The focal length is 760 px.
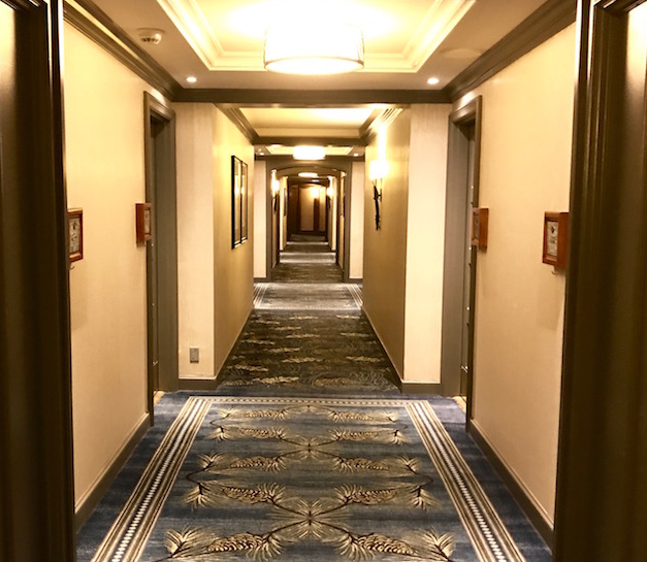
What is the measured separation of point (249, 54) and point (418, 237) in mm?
2097

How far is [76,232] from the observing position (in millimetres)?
3550

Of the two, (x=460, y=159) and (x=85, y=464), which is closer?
(x=85, y=464)

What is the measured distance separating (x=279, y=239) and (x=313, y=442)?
1575 centimetres

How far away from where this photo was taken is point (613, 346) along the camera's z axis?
194 centimetres

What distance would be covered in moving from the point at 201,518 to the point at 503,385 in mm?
1928

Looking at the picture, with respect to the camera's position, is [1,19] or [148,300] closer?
[1,19]

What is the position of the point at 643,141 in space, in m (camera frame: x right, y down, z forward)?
(0.71, -0.31, 1.71)

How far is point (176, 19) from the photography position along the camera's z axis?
4.00 metres

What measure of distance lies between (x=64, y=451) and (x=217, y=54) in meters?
3.75

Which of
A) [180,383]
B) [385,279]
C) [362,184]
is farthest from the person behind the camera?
[362,184]

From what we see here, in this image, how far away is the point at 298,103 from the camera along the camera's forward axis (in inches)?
249

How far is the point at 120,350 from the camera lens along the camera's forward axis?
4.56m

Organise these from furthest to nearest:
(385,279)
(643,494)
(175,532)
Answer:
(385,279)
(175,532)
(643,494)

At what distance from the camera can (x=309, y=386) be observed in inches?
266

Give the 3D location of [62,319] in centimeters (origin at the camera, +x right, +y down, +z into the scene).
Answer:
(-72, 10, 207)

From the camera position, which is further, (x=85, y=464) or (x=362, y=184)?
(x=362, y=184)

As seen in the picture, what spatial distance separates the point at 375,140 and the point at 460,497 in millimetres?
6172

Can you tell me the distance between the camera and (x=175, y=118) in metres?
6.32

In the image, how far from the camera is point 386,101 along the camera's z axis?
6.26 meters

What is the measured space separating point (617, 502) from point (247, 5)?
127 inches

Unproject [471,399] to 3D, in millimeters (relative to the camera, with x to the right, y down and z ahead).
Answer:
(1055, 849, 5445)

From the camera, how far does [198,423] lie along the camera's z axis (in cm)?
555
